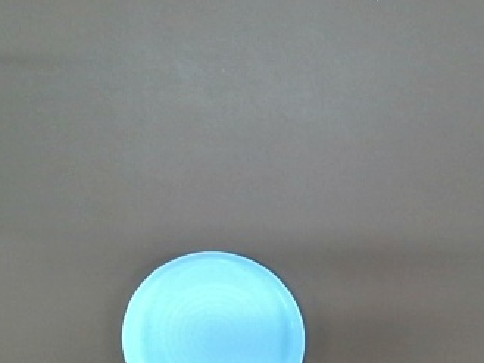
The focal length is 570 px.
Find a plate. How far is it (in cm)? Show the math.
Location: (212, 324)
Endpoints: (122, 338), (303, 338)
Apparent size = 303 - 122 = 181 px
Physical size ≈ 18.6 cm
Depth = focal length · physical size / apparent size = 570 · 18.6 / 181 = 58.6 cm
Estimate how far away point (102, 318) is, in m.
0.592
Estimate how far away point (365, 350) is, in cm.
59.6
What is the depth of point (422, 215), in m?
0.573
